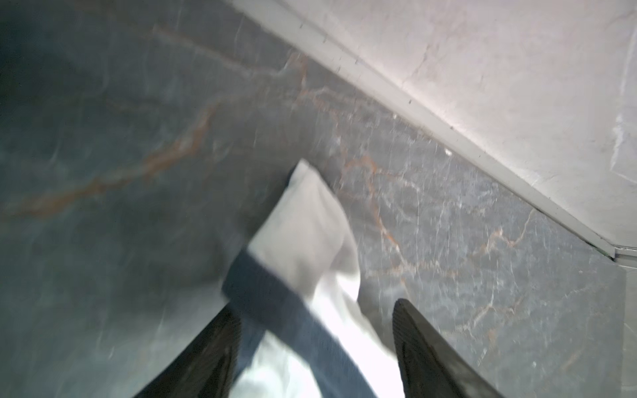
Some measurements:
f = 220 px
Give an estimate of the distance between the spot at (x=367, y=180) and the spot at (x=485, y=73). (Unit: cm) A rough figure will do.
11

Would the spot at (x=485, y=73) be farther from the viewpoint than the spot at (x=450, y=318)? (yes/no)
No

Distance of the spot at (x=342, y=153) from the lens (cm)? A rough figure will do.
14

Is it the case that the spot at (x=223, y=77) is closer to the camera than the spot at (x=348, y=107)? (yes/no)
Yes

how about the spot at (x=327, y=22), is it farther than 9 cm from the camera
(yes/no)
Yes

